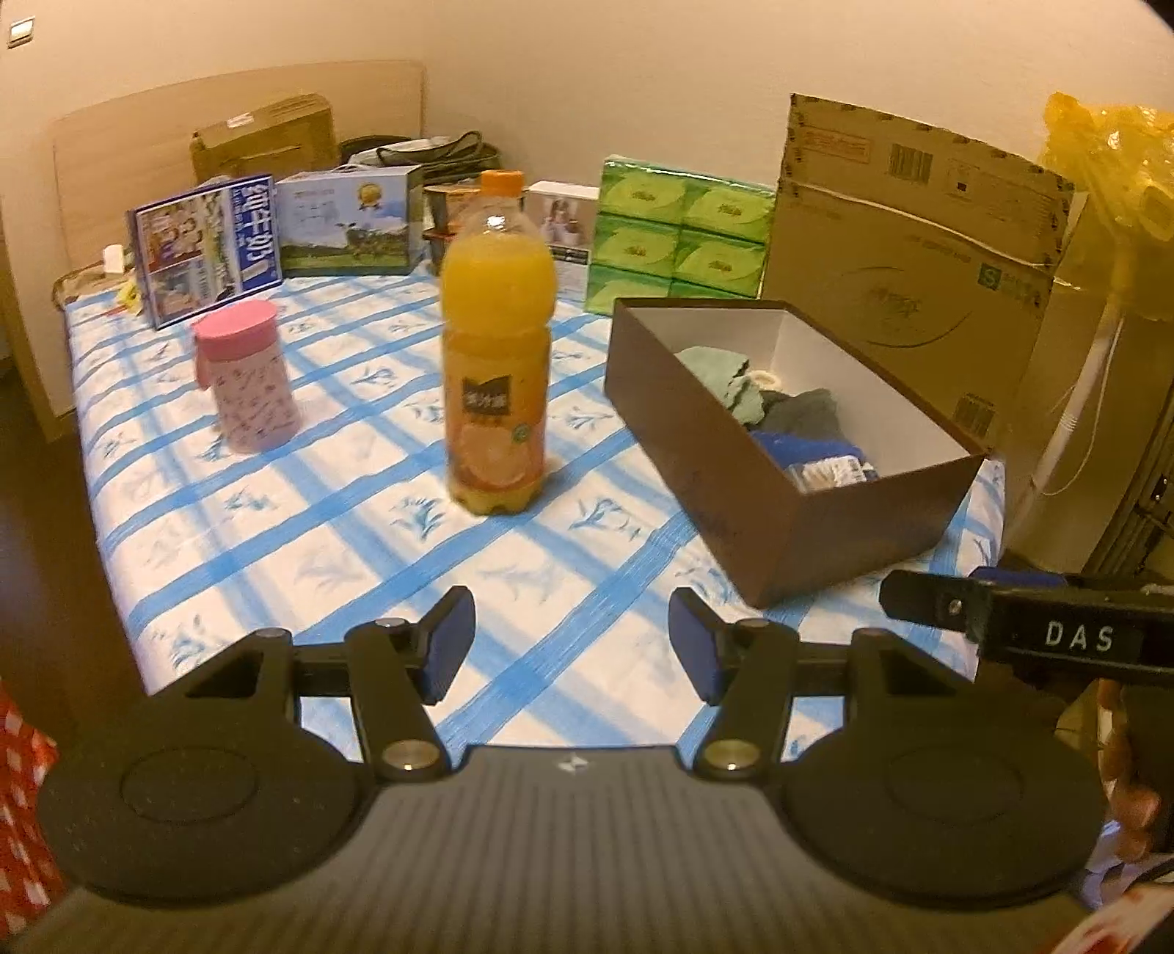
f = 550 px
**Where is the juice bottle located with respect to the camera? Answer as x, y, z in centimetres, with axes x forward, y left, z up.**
(38.5, 5.3, 8.0)

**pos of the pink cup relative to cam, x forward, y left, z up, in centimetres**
(45.3, 31.1, 8.5)

